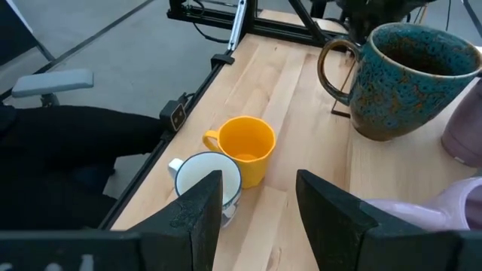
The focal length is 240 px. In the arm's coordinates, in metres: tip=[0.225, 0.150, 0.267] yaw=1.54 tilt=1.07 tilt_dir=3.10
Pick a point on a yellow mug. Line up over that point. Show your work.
Yellow mug: pixel (245, 138)
Where the gripper would land: below the image
Error right in the image ~ 0.001 m
Error up in the image ~ 0.214 m
Image right, in the arm's axes = (cos(yaw), sin(yaw)) = (cos(1.54), sin(1.54)) = (0.031, 1.000)
Image up, in the arm's axes = (-sin(yaw), cos(yaw)) = (-1.000, 0.031)
Move = error right * image right + error up * image up = 0.001 * (0.031, 1.000) + 0.214 * (-1.000, 0.031) = (-0.214, 0.008) m
Target = tip + move = (0.225, 0.150) + (-0.214, 0.008) = (0.011, 0.158) m
Length of the move = sqrt((-0.214)**2 + 0.008**2) = 0.214 m
Lined up before moving (within 0.02 m)? 0.214 >= 0.02, so no
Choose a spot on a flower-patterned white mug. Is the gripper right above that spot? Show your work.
Flower-patterned white mug: pixel (188, 170)
Where the gripper would land: below the image
Error right in the image ~ -0.077 m
Error up in the image ~ 0.122 m
Image right, in the arm's axes = (cos(yaw), sin(yaw)) = (cos(1.54), sin(1.54)) = (0.031, 1.000)
Image up, in the arm's axes = (-sin(yaw), cos(yaw)) = (-1.000, 0.031)
Move = error right * image right + error up * image up = -0.077 * (0.031, 1.000) + 0.122 * (-1.000, 0.031) = (-0.124, -0.073) m
Target = tip + move = (0.225, 0.150) + (-0.124, -0.073) = (0.101, 0.077) m
Length of the move = sqrt((-0.124)**2 + (-0.073)**2) = 0.144 m
Lined up (within 0.02 m)? 0.144 >= 0.02, so no
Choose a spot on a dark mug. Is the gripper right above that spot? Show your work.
Dark mug: pixel (420, 64)
Where the gripper would land: below the image
Error right in the image ~ 0.200 m
Error up in the image ~ 0.189 m
Image right, in the arm's axes = (cos(yaw), sin(yaw)) = (cos(1.54), sin(1.54)) = (0.031, 1.000)
Image up, in the arm's axes = (-sin(yaw), cos(yaw)) = (-1.000, 0.031)
Move = error right * image right + error up * image up = 0.200 * (0.031, 1.000) + 0.189 * (-1.000, 0.031) = (-0.183, 0.206) m
Target = tip + move = (0.225, 0.150) + (-0.183, 0.206) = (0.042, 0.356) m
Length of the move = sqrt((-0.183)**2 + 0.206**2) = 0.276 m
Lined up (within 0.02 m)? 0.276 >= 0.02, so no
